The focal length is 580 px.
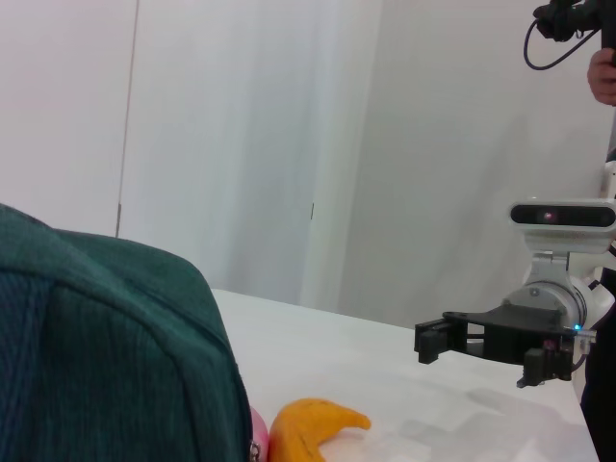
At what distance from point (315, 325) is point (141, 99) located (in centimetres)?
38.4

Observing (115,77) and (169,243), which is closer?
(115,77)

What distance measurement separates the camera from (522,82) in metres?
1.490

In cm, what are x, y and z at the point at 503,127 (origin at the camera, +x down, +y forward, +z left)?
(-27.1, 150.5, -51.4)

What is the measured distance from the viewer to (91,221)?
675 millimetres

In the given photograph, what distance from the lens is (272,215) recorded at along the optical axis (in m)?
1.135

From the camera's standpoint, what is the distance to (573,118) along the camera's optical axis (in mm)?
1477

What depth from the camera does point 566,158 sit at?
148.5 centimetres

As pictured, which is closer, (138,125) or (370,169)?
(138,125)

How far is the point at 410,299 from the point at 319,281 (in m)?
0.274

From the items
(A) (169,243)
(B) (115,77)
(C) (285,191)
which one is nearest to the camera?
(B) (115,77)

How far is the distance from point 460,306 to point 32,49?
123.6cm

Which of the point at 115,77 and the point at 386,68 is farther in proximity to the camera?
the point at 386,68

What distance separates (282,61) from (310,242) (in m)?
0.443

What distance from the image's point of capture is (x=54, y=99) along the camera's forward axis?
59.3cm

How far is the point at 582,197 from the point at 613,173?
9.3 cm

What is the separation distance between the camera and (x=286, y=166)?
1151 millimetres

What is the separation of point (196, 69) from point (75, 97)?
0.758ft

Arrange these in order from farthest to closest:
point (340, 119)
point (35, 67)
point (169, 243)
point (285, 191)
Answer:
point (340, 119) > point (285, 191) > point (169, 243) > point (35, 67)

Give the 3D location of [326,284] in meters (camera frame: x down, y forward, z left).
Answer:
(0.132, 1.512, -0.064)

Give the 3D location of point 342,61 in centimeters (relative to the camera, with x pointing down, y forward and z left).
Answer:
(-39.0, 133.1, -9.1)

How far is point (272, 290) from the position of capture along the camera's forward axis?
1.199 m

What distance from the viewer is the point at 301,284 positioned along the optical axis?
134.6 centimetres
